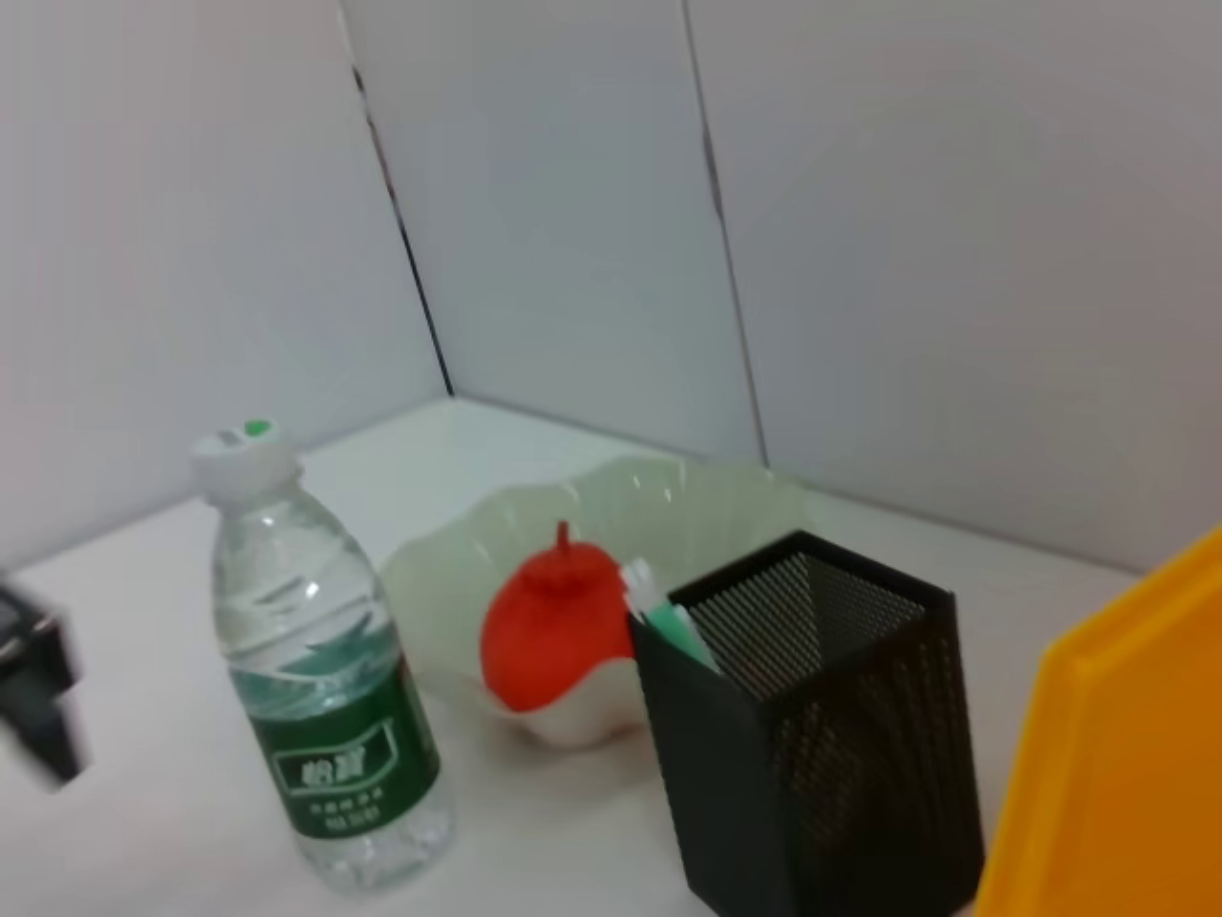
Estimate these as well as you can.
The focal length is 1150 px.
Sliding the pen holder at (821, 774) over to the fruit plate at (680, 514) would move it in the image in this vertical direction: up.
Horizontal centring requires the pen holder at (821, 774) to move toward the left.
Left/right direction to push the bottle at (308, 639) to the fruit plate at (680, 514): right.
the bottle at (308, 639) is the destination; in depth from the camera, the fruit plate at (680, 514) goes closer
Pushing the fruit plate at (680, 514) to the pen holder at (821, 774) moves it, in depth from the camera, closer
